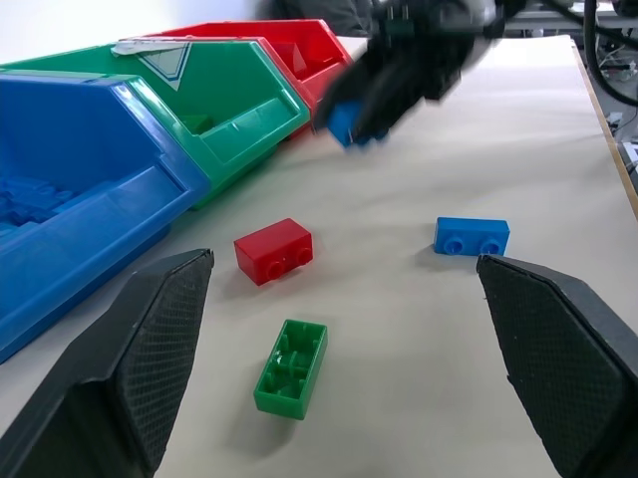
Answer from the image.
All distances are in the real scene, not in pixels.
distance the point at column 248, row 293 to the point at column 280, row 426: 71mm.
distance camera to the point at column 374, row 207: 235mm.
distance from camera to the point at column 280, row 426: 128mm.
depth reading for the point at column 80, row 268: 155mm.
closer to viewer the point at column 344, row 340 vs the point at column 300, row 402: The point at column 300, row 402.
